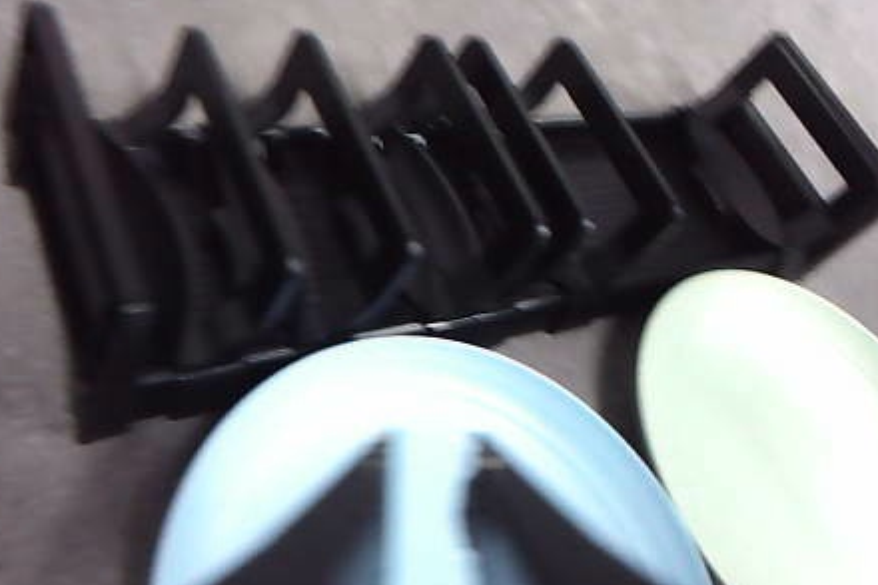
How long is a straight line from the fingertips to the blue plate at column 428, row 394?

9.0 in

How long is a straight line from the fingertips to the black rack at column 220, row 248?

9.0 in

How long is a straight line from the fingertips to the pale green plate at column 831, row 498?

13.9 in

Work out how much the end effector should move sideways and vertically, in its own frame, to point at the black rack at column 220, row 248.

3.2 in left, then 1.5 in down

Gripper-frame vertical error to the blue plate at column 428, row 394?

3.8 in down

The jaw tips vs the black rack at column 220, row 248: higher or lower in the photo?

lower

